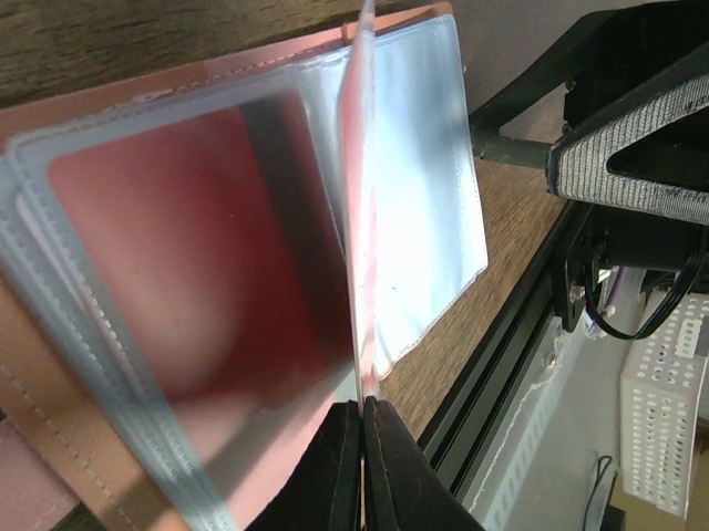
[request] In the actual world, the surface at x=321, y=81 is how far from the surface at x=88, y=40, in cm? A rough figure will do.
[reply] 5
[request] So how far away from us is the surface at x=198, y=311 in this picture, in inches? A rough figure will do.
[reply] 4
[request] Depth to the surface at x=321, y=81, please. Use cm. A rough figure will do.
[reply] 11
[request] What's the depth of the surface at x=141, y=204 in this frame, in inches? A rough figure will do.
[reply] 3
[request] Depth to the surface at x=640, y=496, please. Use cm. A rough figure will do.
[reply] 66
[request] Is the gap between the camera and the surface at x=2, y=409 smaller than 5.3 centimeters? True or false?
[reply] false
